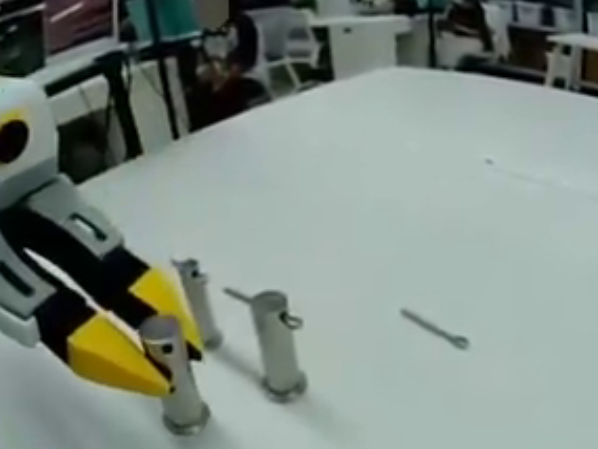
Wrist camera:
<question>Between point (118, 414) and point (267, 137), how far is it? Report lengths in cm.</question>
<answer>50.6</answer>
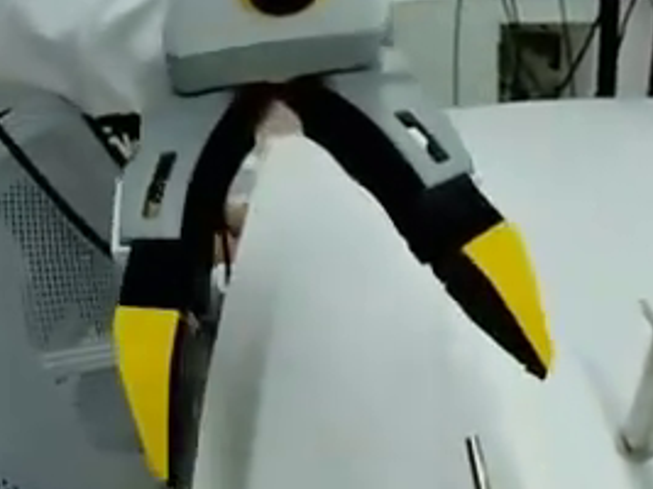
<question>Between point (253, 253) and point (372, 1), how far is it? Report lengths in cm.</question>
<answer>22.2</answer>
